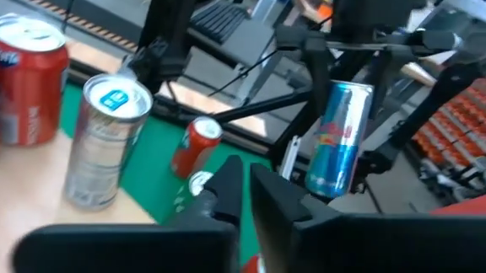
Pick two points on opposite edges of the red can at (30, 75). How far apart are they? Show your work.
Physical size ≈ 12.6 cm
Edges: (21, 16), (42, 142)
Apparent size = √((42 − 21)² + (142 − 16)²) = 128 px
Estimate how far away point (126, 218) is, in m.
0.29
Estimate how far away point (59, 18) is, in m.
2.27
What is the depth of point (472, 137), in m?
2.93
